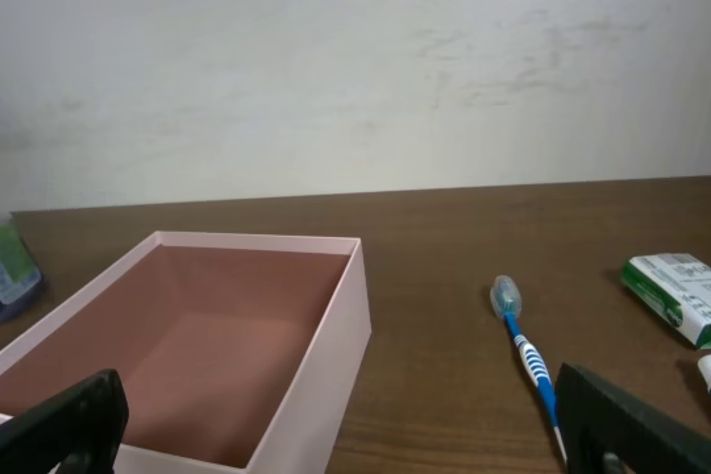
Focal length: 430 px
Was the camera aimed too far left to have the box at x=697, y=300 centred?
yes
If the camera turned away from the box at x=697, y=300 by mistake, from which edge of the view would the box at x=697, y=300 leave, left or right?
right
